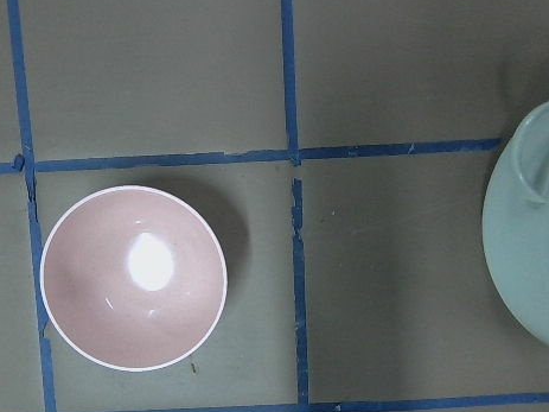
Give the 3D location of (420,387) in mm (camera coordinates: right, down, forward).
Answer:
(136, 169, 510)

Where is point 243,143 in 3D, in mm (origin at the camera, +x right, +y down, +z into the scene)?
(-28, -56, 490)

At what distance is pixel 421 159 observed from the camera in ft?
1.628

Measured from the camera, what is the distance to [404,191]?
49.8 cm

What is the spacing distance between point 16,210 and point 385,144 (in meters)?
0.338

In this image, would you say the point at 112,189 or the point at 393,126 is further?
the point at 393,126

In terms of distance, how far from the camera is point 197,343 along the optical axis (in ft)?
1.433

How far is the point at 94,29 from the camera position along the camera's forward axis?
48.0cm

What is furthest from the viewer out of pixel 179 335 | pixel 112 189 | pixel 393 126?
pixel 393 126

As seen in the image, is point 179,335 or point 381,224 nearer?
point 179,335

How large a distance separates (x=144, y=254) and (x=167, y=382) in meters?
0.123

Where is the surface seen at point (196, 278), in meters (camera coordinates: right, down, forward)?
(-0.070, 0.065, 0.486)

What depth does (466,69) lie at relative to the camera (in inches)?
19.40

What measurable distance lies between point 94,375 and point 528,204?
399 millimetres

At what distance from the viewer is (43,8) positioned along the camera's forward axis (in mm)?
477

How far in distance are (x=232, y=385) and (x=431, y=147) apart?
0.282 metres

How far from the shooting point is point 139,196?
1.468ft

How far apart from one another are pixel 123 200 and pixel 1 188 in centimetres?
12.4

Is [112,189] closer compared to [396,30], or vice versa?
[112,189]

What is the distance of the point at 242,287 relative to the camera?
1.636 feet

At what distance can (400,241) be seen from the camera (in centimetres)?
50.1

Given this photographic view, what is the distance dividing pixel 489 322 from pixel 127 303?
1.087ft

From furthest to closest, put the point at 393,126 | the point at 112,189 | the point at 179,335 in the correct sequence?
1. the point at 393,126
2. the point at 179,335
3. the point at 112,189
